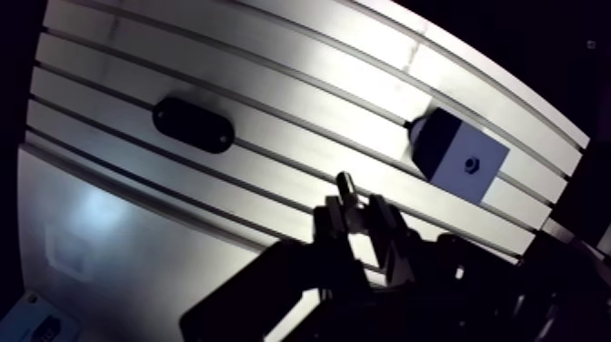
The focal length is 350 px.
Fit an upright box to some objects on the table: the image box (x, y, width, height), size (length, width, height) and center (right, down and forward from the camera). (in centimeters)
black oval plate: [153, 97, 82, 57], [10.2, 4.2, 2.5], [-13.0, -5.4, 38.6] cm

